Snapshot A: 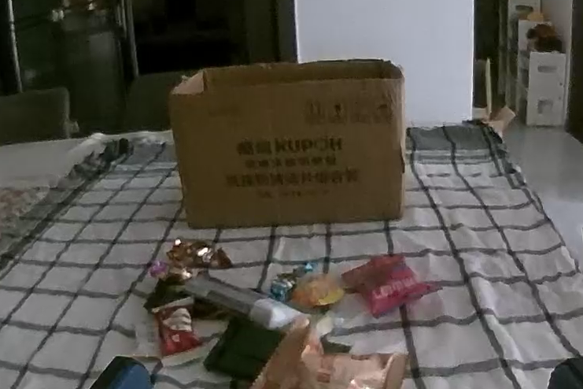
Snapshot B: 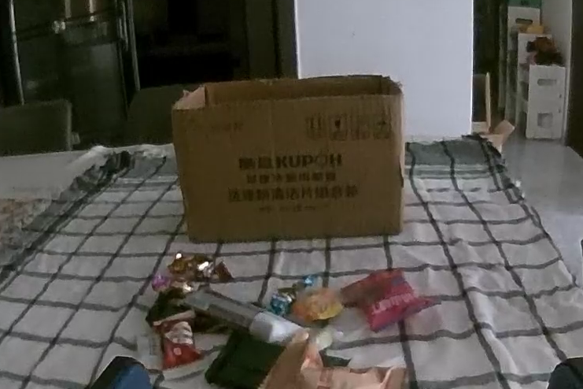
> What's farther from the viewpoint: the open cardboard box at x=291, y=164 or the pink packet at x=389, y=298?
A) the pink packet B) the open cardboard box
B) the open cardboard box
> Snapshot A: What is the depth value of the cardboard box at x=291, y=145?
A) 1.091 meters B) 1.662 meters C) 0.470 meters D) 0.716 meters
C) 0.470 meters
